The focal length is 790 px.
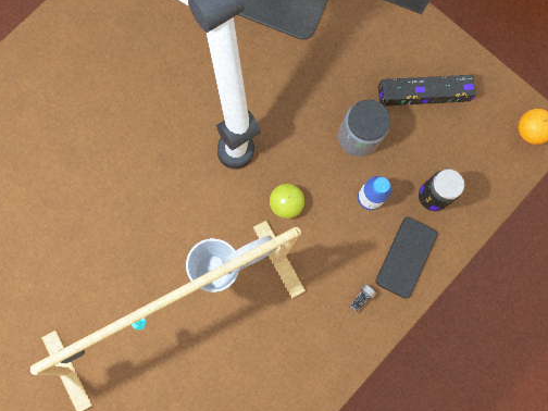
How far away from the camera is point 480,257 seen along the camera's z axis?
8.375 feet

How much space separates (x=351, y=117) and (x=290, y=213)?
8.58 inches

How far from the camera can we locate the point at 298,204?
155.1 cm

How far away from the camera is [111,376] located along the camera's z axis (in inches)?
59.21

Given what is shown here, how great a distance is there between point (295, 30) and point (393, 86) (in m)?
0.237

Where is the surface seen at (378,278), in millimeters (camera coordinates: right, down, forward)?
(206, 144, 1582)

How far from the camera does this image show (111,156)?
1.597 metres

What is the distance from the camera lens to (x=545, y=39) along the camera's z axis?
2.736 meters

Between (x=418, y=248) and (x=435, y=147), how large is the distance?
0.715 ft

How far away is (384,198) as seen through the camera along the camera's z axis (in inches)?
60.75

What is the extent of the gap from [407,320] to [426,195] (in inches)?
9.75

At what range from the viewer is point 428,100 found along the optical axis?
1659 mm

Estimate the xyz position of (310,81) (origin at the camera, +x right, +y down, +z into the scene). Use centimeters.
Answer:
(7.6, -26.0, 166.9)

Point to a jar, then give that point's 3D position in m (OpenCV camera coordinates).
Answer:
(363, 127), at (0.171, -0.149, 1.534)

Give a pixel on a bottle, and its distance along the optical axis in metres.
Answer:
(374, 192), 1.533 metres

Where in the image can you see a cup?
[208, 261]

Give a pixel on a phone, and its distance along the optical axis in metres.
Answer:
(407, 258), 1.596 metres

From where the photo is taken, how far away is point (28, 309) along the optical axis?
151.7 centimetres
